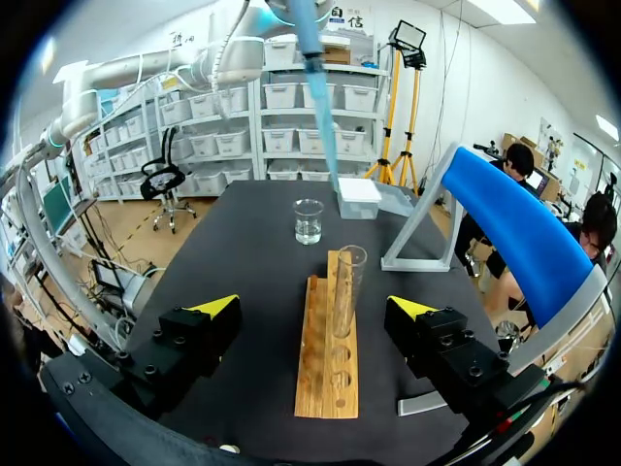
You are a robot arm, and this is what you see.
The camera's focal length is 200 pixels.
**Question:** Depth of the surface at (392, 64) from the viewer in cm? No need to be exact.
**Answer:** Approx. 123 centimetres

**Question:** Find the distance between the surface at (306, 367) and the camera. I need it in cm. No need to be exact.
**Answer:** Approx. 23 centimetres

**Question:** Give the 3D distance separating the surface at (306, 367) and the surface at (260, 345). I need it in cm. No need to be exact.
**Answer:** Approx. 8 centimetres

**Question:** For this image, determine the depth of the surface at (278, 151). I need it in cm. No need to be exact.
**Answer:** Approx. 180 centimetres

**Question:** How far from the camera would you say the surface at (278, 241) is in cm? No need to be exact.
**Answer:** Approx. 47 centimetres

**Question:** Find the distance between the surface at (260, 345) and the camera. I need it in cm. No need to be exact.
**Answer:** Approx. 27 centimetres

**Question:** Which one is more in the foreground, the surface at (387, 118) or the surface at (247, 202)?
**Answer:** The surface at (247, 202)

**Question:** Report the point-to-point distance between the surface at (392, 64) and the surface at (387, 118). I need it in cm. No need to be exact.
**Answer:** Approx. 52 centimetres

